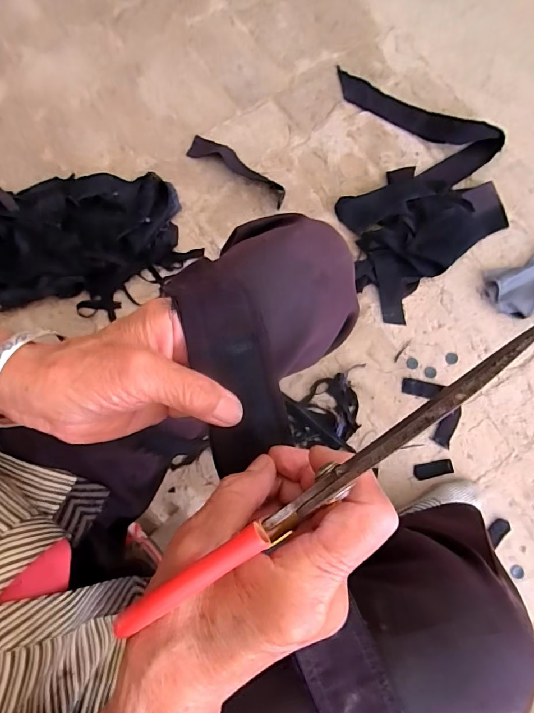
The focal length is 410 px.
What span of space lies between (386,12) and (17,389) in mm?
1102

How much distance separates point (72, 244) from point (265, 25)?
0.652 metres

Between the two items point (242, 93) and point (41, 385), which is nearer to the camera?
point (41, 385)

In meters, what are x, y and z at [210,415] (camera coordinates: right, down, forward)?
(-0.029, 0.031, 0.214)

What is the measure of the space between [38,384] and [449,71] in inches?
41.64

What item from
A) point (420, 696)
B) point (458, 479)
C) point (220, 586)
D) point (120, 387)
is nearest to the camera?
point (220, 586)

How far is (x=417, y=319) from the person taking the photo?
77.2 centimetres

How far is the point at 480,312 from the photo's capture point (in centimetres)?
77.5

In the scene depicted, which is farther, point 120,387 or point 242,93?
point 242,93

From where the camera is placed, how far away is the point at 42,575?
26.6 centimetres

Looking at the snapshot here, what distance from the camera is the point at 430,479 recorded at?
2.364 feet

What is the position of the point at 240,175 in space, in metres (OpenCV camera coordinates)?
(-0.052, -0.360, 0.816)

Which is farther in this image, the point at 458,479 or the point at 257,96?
the point at 257,96

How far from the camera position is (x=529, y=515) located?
0.712 meters

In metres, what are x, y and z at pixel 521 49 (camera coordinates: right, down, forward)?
(0.561, -0.675, 0.902)

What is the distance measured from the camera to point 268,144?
0.833m

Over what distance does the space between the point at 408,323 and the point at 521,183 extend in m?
0.390

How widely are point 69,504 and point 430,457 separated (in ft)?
1.983

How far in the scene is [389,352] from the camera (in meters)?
0.762

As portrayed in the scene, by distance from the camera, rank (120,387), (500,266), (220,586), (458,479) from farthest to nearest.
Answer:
(500,266), (458,479), (120,387), (220,586)

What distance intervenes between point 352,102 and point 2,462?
2.971 feet

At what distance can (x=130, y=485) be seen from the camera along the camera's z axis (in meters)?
0.365

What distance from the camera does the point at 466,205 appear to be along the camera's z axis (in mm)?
798
